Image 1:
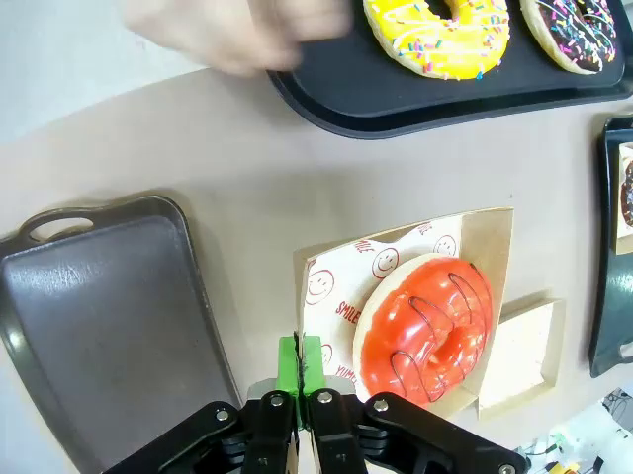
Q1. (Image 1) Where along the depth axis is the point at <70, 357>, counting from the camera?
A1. About 34.0 cm from the camera.

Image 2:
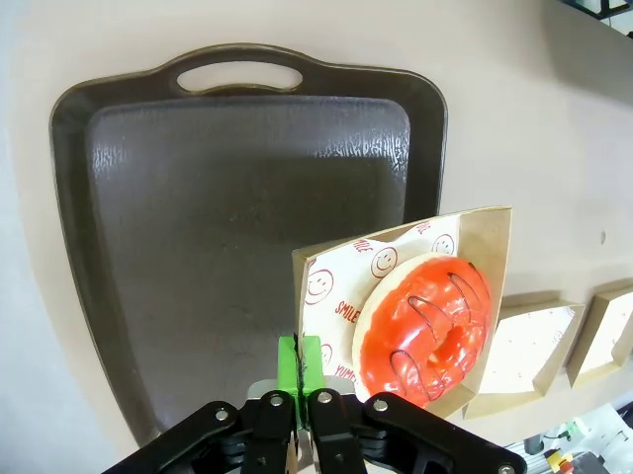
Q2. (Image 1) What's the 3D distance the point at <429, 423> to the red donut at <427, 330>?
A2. I'd say 7.5 cm.

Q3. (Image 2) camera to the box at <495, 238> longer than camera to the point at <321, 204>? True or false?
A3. False.

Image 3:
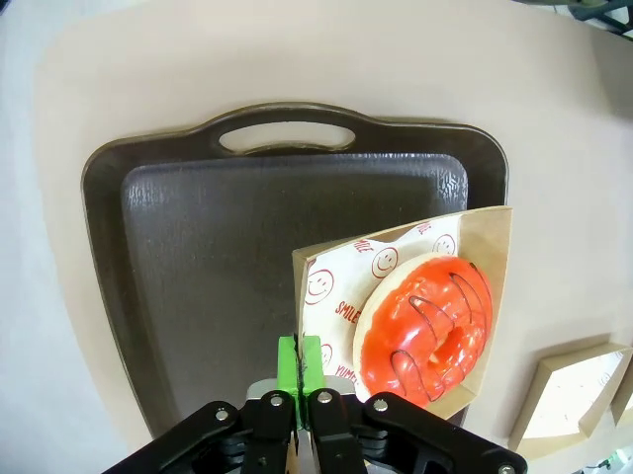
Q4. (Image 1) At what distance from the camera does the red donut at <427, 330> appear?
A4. About 15.7 cm from the camera.

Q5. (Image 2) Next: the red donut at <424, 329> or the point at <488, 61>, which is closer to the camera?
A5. It's the red donut at <424, 329>.

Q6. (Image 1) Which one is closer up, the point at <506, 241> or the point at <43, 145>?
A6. That's the point at <506, 241>.

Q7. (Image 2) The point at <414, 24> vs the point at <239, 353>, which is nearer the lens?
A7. That's the point at <414, 24>.

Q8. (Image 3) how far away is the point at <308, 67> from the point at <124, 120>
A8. I get 13.7 cm.

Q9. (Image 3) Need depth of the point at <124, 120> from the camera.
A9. About 22.6 cm.

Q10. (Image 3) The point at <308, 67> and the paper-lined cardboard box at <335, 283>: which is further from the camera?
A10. The point at <308, 67> lies farther out.

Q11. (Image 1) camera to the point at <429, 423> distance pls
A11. Estimated at 8.6 cm.

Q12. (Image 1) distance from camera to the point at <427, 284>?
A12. It's 16.1 cm away.

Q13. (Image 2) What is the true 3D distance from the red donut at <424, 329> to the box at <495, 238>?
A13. Approximately 7.2 cm.

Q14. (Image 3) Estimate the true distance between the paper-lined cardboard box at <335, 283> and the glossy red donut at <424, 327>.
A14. roughly 4.8 cm

